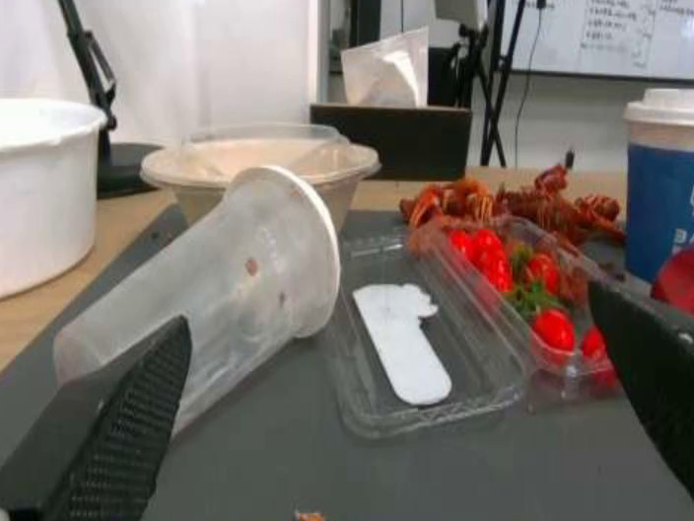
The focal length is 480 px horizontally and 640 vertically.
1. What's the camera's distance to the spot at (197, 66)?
74.4 cm
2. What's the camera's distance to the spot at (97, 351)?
20.1 cm
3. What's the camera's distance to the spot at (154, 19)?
72.7 cm
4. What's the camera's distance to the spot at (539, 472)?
22.9 cm
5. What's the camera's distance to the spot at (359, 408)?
25.2 cm
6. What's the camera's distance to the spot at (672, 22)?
246.9 cm
